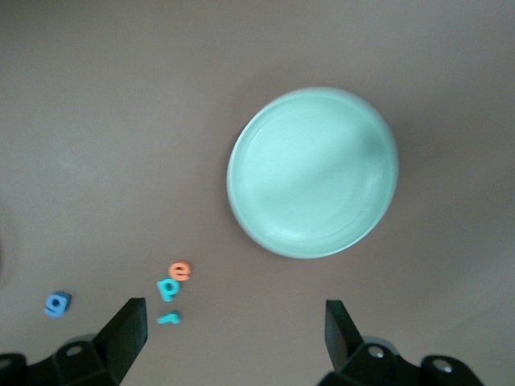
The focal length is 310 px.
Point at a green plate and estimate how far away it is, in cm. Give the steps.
Pixel: (314, 165)
Edges: (255, 116), (369, 230)
Size in the image = √((369 - 255)² + (230 - 116)²) = 161 px
Physical size ≈ 19.8 cm
Depth = focal length · physical size / size in the image = 310 · 19.8 / 161 = 38.1 cm
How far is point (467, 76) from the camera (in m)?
0.374
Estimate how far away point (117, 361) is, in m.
0.119
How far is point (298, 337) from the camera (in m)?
0.447
